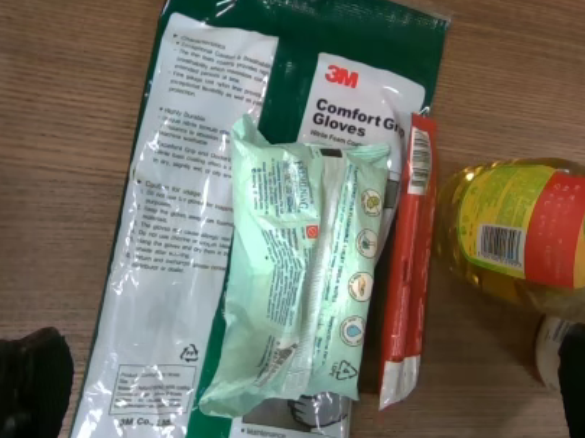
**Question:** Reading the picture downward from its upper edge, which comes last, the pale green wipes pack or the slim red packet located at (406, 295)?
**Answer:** the slim red packet

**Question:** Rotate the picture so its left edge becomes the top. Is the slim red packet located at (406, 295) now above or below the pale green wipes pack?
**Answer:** below

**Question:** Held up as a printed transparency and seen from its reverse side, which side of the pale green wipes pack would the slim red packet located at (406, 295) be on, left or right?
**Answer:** left

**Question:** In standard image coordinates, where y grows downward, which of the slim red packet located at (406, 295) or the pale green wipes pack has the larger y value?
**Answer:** the slim red packet

